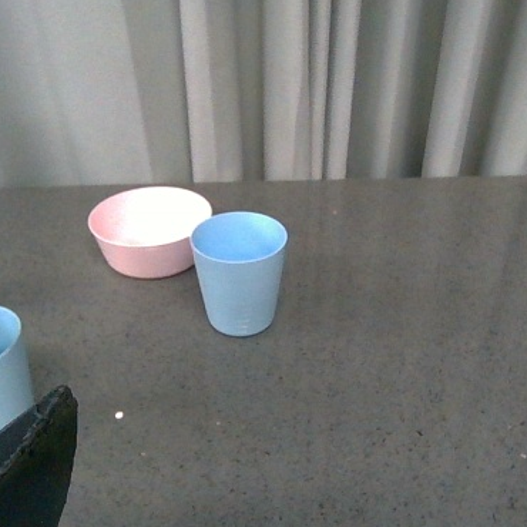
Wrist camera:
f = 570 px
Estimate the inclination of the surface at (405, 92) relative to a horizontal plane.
87 deg
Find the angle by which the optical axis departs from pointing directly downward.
57 deg
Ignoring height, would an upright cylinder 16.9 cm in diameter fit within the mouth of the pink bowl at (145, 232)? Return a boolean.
false
